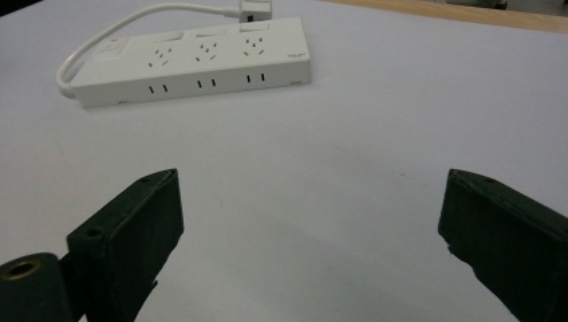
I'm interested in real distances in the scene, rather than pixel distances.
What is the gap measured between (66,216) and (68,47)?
274 millimetres

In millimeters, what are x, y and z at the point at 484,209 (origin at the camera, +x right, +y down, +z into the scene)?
(53, 13, 76)

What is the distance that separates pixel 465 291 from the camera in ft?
0.458

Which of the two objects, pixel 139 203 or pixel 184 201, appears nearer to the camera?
pixel 139 203

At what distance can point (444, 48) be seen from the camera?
282 mm

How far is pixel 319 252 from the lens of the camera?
15.9 centimetres

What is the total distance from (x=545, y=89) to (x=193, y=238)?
0.288 m

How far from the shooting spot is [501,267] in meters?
0.072

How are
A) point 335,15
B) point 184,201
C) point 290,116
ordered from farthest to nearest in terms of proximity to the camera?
point 335,15 → point 290,116 → point 184,201

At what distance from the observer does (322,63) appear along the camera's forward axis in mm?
282

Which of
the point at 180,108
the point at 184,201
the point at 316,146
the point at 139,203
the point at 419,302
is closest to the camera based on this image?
the point at 139,203

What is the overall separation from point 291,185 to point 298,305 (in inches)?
2.87

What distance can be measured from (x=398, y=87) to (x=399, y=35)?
0.310 ft

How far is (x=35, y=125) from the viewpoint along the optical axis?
260mm

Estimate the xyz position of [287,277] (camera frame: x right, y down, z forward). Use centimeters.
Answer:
(0.2, 6.0, 15.2)

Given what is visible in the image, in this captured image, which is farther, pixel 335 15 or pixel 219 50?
pixel 335 15

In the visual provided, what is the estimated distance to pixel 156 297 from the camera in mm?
151

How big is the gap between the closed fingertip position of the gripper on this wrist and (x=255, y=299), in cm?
7.4

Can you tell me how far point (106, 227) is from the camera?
0.062 m

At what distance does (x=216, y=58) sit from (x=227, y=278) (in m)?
0.189

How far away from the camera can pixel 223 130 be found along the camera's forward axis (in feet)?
0.762

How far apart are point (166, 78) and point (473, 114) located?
0.250 meters

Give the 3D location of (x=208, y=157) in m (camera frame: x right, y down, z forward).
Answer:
(-0.055, -0.003, 0.215)

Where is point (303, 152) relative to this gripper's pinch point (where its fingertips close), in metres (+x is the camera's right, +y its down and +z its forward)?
(0.006, -0.015, 0.097)

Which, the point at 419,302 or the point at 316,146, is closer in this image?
the point at 419,302

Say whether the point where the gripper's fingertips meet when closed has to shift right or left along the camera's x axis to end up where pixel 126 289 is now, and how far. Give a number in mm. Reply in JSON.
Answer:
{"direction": "left", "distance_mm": 44}

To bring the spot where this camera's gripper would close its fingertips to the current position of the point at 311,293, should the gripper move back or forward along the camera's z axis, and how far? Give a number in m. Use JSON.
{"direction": "forward", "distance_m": 0.034}
